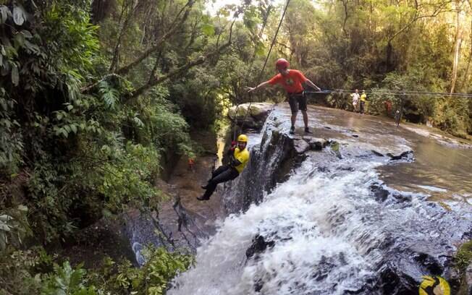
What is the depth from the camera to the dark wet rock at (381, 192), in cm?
561.3
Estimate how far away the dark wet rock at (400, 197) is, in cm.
524.2
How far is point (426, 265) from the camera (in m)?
3.715
